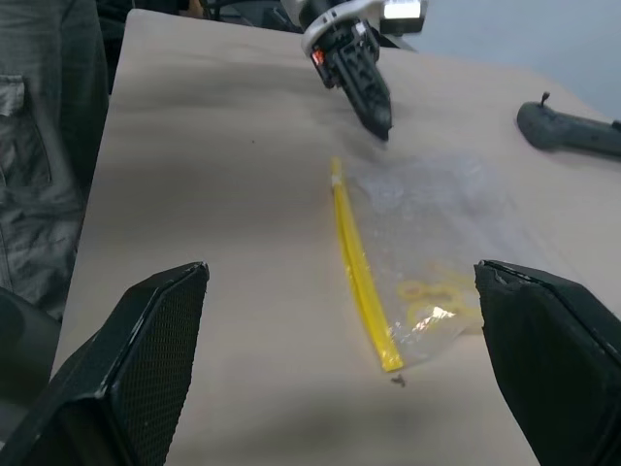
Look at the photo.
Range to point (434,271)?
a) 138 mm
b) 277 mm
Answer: b)
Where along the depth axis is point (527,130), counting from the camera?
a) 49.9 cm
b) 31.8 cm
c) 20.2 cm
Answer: a)
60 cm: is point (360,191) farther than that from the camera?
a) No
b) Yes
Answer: a)
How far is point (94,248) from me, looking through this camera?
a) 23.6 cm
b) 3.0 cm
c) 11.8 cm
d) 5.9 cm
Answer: a)
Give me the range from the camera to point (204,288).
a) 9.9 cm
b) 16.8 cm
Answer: a)
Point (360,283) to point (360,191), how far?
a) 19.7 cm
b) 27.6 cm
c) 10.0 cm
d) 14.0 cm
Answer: c)
